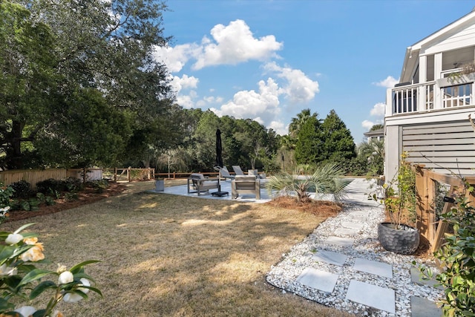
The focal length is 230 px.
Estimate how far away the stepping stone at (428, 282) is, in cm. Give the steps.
Edges: (410, 269), (443, 289)
Real size ≈ 45.4 cm
Size in pixels = √((443 − 410)² + (289 − 269)²) = 39 px
Distance = focal length × real size ÷ size in pixels = 230 × 45.4 ÷ 39 = 267.7 cm
